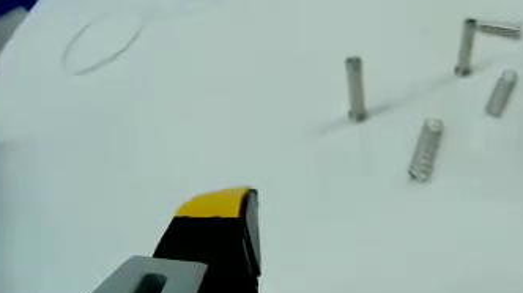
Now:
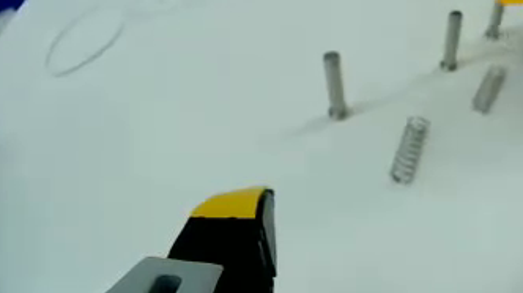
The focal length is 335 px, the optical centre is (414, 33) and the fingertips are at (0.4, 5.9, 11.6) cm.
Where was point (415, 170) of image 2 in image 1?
[431, 170]
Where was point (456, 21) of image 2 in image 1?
[470, 28]
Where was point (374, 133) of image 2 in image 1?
[391, 134]
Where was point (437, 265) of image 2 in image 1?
[451, 261]
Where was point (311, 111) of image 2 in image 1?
[328, 113]
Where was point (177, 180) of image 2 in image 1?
[194, 179]
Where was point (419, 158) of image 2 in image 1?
[435, 159]
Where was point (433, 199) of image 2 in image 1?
[449, 199]
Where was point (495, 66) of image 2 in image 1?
[507, 72]
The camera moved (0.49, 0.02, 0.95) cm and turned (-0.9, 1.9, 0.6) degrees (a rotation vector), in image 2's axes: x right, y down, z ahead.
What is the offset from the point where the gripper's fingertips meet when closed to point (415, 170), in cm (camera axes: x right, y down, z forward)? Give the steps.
In image 1: (431, 170)
Lens distortion: small
With the camera's turn undone = (431, 170) rotated by (0.9, -1.9, -0.6) degrees = (421, 164)
Disparity in x = 421 - 415 = 6 px, too small to triangulate
Estimated depth: about 21.4 cm
Right of the camera: about 0.1 cm
Down from the camera: about 9.3 cm
From the fingertips = (right, down, depth) - fingertips = (0.1, 9.3, 21.4) - (0.4, 5.9, 11.6) = (-0.3, 3.4, 9.8) cm
Between the fingers? no
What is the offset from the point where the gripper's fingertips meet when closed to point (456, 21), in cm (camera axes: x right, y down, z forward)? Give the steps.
In image 1: (470, 28)
Lens distortion: small
With the camera's turn undone = (470, 28) rotated by (0.9, -1.9, -0.6) degrees = (459, 22)
Disparity in x = 459 - 456 = 3 px, too small to triangulate
Estimated depth: about 28.1 cm
Right of the camera = (x - centre x) * depth / focal length = (456 - 414) * 28.1 / 335 = 3.5 cm
Down from the camera = (y - centre y) * depth / focal length = (21 - 33) * 28.1 / 335 = -1.0 cm
From the fingertips = (right, down, depth) - fingertips = (3.5, -1.0, 28.1) - (0.4, 5.9, 11.6) = (3.1, -6.9, 16.5) cm
Between the fingers? no
